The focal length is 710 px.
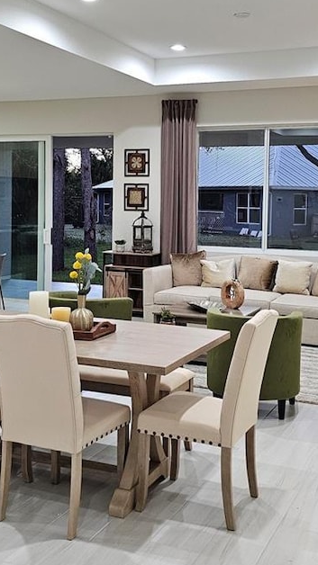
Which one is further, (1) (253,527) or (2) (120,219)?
(2) (120,219)

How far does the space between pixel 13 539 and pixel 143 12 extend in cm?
423

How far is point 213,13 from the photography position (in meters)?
5.67

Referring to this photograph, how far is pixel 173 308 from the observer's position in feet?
22.0

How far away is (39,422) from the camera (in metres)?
3.06

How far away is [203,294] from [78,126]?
297 centimetres

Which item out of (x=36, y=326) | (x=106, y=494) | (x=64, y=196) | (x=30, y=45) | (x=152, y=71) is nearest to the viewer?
(x=36, y=326)

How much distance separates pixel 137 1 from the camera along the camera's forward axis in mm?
5326

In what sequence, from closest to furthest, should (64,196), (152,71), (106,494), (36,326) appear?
(36,326) < (106,494) < (152,71) < (64,196)

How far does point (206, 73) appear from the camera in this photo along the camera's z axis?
7.46 m

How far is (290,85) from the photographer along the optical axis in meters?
7.56

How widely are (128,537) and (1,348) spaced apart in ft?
3.09

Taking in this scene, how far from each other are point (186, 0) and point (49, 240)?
15.2ft

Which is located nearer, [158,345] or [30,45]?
[158,345]

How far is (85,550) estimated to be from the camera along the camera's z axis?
2914 mm

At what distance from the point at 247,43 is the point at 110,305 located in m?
3.36

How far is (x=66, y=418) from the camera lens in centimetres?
298

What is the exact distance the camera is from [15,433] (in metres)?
3.12

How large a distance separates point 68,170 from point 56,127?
1.22 meters

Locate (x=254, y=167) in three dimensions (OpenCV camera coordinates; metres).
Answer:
(1.12, -1.35, 8.24)

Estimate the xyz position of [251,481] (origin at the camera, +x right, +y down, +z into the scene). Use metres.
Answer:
(0.44, 0.93, 3.41)

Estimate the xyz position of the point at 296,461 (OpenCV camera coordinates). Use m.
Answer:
(0.74, 0.96, 3.92)

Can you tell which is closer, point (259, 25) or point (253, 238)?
point (259, 25)
